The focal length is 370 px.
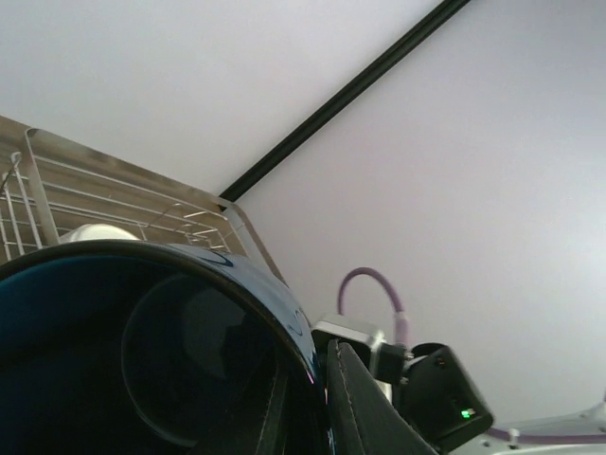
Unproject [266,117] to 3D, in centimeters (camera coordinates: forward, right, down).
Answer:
(83.0, -9.0, -25.4)

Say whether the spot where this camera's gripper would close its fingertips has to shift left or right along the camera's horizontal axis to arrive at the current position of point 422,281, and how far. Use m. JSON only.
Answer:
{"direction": "right", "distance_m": 0.245}

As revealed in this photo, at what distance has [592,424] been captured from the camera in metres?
0.331

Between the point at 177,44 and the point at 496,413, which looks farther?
the point at 496,413

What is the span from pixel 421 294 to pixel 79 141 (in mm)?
707

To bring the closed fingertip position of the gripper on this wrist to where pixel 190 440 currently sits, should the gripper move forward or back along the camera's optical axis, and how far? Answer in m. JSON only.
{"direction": "forward", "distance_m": 0.034}

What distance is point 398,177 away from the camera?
83.9 cm

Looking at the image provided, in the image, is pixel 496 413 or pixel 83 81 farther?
pixel 496 413

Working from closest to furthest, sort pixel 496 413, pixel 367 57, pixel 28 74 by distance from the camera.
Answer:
pixel 28 74 → pixel 496 413 → pixel 367 57

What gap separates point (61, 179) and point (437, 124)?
731 millimetres

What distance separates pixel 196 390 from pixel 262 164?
0.852 meters

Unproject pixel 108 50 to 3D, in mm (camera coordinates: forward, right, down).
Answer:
(526, -285, -258)

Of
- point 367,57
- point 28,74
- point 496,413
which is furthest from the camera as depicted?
point 367,57

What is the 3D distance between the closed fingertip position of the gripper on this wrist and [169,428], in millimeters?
67

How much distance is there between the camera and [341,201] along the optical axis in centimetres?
88.2

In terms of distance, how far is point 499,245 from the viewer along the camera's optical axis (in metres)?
0.741

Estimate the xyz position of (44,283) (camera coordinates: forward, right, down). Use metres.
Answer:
(0.091, -0.065, 0.013)

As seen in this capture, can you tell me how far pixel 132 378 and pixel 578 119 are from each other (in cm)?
88.7

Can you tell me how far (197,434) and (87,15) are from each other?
55.1 cm

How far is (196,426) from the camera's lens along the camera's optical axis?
13.1 centimetres

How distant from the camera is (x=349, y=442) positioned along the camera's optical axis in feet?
0.178

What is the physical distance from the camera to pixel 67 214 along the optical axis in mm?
501

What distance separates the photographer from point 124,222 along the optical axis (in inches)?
23.29

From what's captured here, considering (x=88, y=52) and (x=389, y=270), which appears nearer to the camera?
(x=88, y=52)

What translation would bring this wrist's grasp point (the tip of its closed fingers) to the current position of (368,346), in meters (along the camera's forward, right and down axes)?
(0.121, 0.035, 0.033)

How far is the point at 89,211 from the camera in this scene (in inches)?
21.24

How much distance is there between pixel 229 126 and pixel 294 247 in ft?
1.044
